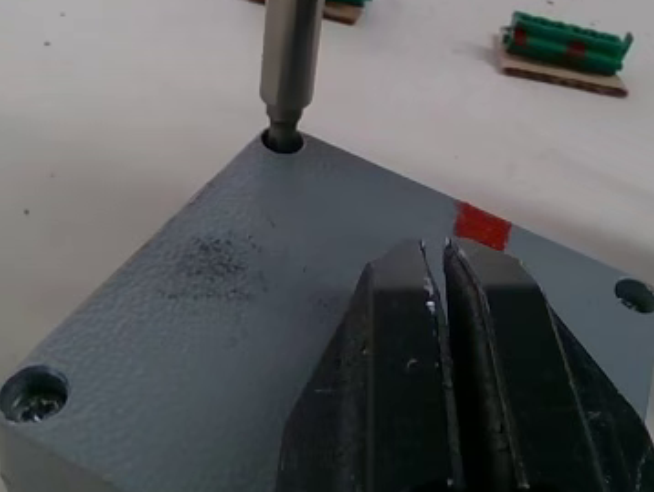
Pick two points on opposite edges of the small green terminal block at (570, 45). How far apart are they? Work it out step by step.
Actual size ≈ 4.9 cm
Endpoints: (501, 32), (623, 56)
Apparent size = √((623 - 501)² + (56 - 32)²) = 124 px
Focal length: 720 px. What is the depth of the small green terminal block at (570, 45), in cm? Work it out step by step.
Distance from the camera = focal length · actual size / apparent size = 720 · 4.9 / 124 = 28.5 cm
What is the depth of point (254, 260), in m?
0.11
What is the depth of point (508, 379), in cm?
6.6
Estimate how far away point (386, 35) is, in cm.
27.3
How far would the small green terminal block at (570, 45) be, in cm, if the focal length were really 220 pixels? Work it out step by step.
Distance from the camera = focal length · actual size / apparent size = 220 · 4.9 / 124 = 8.7 cm
